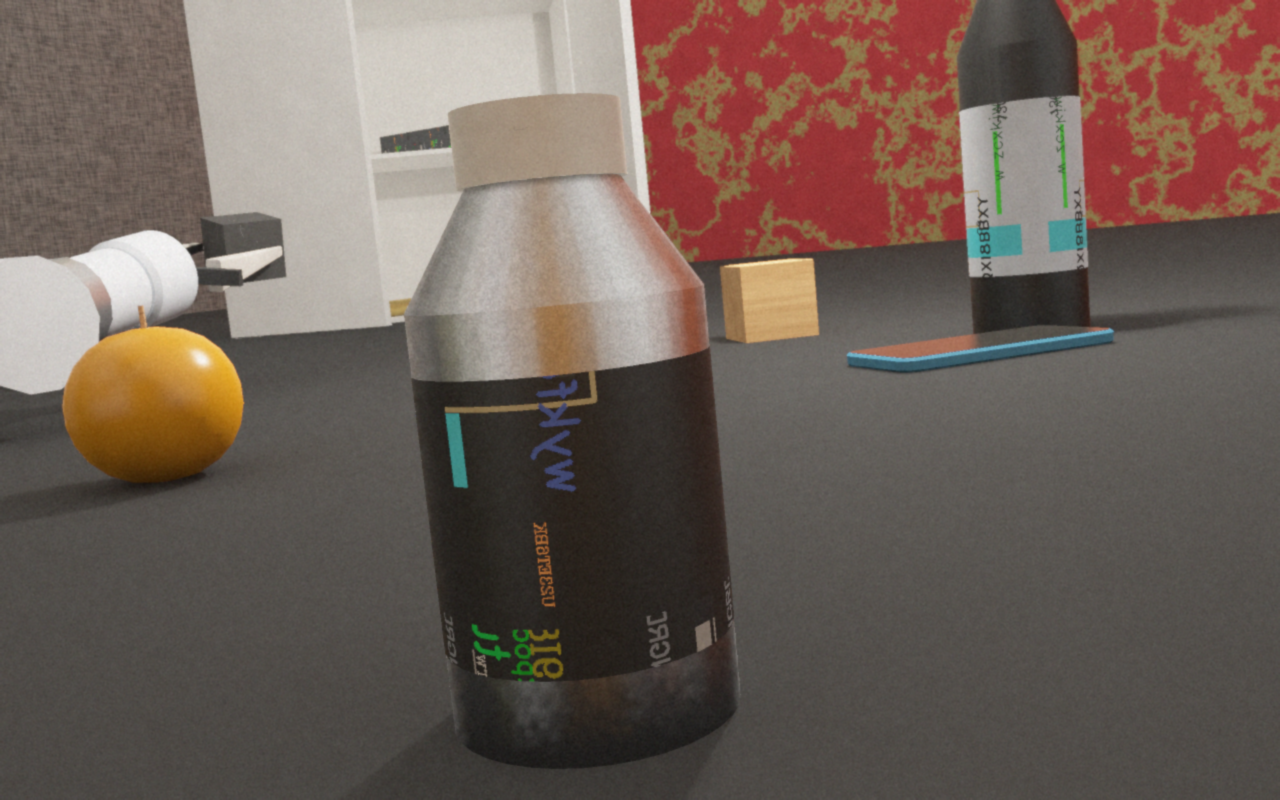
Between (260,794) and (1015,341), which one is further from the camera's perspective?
(1015,341)

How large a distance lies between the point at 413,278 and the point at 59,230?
6.829ft

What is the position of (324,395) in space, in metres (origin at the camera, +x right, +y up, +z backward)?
(-0.222, 0.003, -0.830)

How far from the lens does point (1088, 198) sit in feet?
11.31

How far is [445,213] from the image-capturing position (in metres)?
2.09

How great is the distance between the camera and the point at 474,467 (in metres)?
0.19

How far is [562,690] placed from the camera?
0.629 feet

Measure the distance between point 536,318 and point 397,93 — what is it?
1986 mm

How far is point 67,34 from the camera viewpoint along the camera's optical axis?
364.5cm

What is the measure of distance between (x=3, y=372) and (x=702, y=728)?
64.5cm

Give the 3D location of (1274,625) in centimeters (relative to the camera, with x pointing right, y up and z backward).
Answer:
(12.1, -4.3, -22.6)

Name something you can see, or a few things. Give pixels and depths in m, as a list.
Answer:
- bottle (569, 450): 0.186 m

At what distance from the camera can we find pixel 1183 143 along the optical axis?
3.27 m

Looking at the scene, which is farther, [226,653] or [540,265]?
[226,653]

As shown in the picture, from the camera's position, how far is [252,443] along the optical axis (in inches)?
24.41

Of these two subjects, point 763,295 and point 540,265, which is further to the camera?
point 763,295

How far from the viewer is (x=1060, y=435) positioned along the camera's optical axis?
430 mm

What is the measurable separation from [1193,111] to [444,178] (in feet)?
7.33
